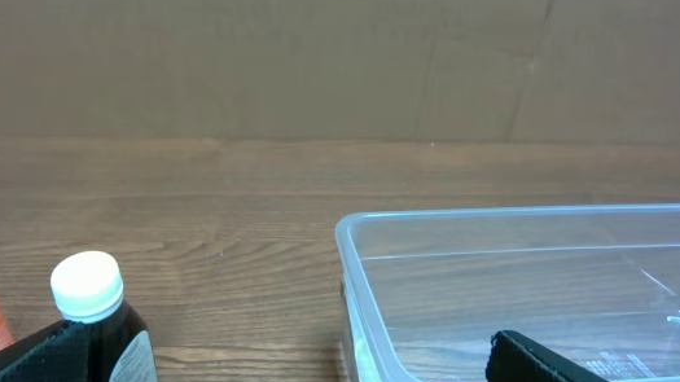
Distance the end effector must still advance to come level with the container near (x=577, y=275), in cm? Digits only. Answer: 17.5
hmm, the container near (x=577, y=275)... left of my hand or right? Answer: right
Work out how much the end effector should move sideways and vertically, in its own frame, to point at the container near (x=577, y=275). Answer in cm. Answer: right by 21.0 and down by 11.1
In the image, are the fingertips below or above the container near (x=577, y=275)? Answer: below
